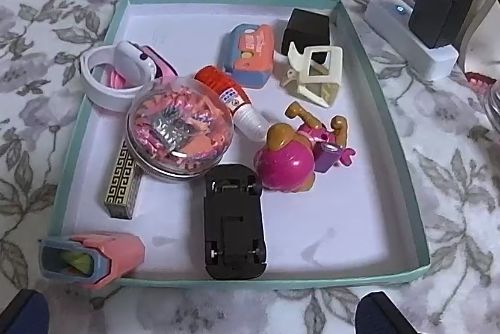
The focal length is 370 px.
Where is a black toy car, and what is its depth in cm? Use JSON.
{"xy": [233, 223], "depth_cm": 20.8}
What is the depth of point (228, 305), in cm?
21.0
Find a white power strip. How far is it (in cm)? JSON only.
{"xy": [402, 33], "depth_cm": 32.0}
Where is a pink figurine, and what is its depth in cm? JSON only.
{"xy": [288, 154], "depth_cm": 21.8}
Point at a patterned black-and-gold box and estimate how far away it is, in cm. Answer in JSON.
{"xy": [124, 187], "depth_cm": 23.0}
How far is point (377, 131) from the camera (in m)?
0.267
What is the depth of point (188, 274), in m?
0.220
